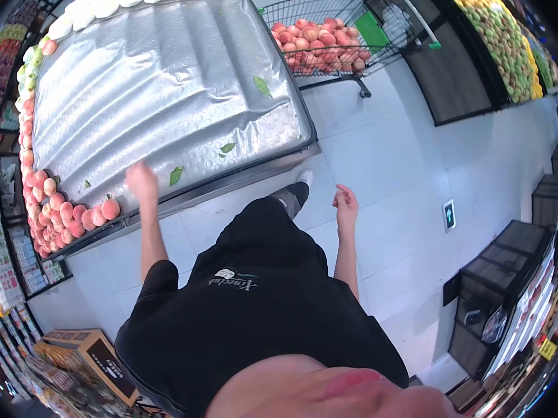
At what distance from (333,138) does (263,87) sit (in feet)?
3.903

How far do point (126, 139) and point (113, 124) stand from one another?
0.076 metres

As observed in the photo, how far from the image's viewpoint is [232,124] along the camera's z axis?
0.614 metres

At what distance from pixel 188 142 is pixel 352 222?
55.0 cm

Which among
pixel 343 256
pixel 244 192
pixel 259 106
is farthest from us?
pixel 244 192

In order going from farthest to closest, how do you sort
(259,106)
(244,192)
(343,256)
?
(244,192)
(259,106)
(343,256)

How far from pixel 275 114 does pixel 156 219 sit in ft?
1.532

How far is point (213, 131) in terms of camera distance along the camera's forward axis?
615 millimetres

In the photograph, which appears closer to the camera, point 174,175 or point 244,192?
point 174,175

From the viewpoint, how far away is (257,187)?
5.342ft

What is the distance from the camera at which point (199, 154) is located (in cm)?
63.8

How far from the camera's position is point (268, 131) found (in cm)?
64.1

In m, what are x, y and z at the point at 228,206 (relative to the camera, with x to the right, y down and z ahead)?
(-0.398, -0.018, 1.655)

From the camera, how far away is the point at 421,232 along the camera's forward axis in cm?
170.2

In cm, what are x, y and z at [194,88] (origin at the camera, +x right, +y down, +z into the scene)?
(-24.6, -35.4, 52.4)

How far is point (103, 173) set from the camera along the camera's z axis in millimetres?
581

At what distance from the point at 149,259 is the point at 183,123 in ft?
1.343

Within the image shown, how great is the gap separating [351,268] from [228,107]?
0.573 meters

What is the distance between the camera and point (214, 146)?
0.635 metres

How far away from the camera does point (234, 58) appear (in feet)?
1.889

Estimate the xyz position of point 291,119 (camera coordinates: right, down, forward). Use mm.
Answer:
(40, -282, 637)

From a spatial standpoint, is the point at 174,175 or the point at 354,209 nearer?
the point at 354,209
